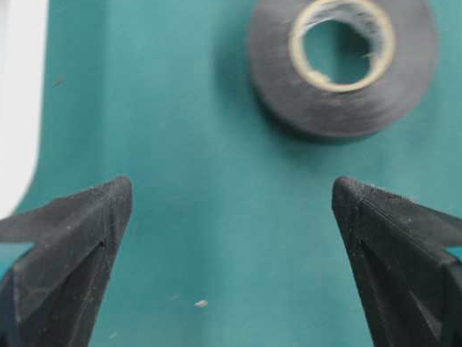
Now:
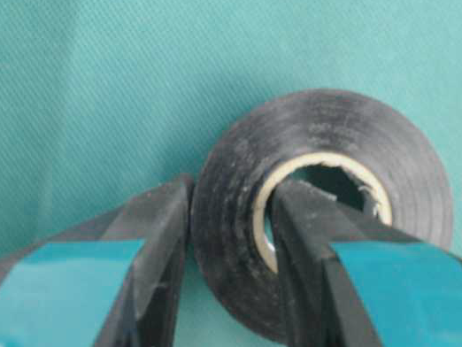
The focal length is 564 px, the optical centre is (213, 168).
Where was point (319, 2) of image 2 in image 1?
out of view
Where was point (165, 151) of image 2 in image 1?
[204, 21]
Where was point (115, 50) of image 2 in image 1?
out of view
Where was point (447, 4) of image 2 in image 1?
out of view
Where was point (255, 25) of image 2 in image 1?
out of view
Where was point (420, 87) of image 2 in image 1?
out of view
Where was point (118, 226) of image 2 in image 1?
on the gripper
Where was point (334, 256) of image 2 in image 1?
on the gripper
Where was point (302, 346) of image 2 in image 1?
on the gripper
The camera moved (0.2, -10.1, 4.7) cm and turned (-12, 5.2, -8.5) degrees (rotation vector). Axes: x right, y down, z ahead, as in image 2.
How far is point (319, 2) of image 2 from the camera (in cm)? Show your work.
Match in image 1: out of view, so can't triangulate
Depth by eye ≈ 16.0 cm
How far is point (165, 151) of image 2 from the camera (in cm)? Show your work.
Match in image 1: (204, 21)
Lens distortion: small
Corrected for the turn = (204, 21) rotated by (12, -5.2, 8.5) degrees = (183, -119)
Shift in y = -119 - 151 = -270 px
Pixels from centre = -119 - 168 = -287 px
Depth = (focal length * move down - pixels from centre * move ahead) / shift = (564 * (-10.1) - (-287) * 4.7) / (-270) = (-5696.4 - (-1348.9)) / (-270) = -4347.5 / (-270) = 16.1 cm
